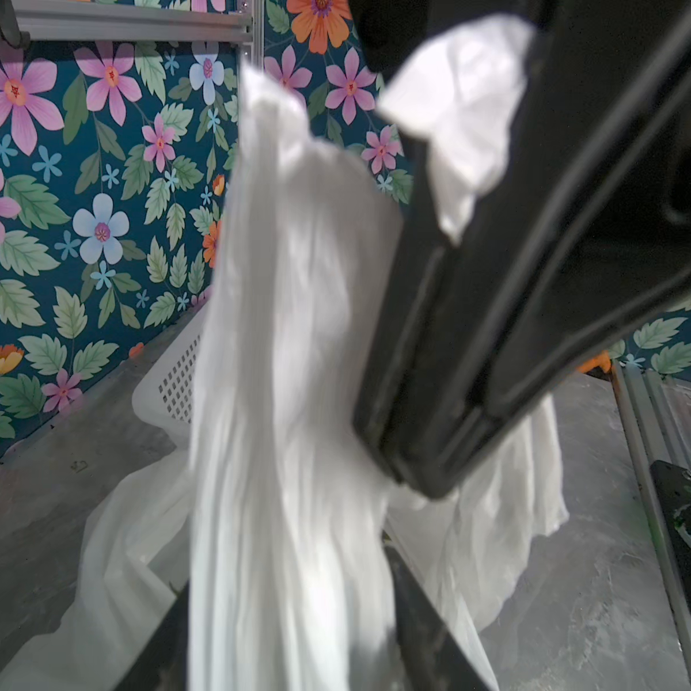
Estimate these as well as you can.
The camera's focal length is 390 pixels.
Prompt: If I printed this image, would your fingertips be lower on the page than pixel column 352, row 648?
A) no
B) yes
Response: A

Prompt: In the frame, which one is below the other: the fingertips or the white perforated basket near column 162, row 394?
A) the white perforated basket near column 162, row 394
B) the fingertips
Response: B

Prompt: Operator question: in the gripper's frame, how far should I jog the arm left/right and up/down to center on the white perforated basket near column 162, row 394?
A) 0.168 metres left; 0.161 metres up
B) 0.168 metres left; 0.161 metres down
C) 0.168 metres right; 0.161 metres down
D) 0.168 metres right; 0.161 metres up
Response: B

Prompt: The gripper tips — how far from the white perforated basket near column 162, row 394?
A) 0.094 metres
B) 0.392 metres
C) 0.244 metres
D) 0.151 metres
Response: B

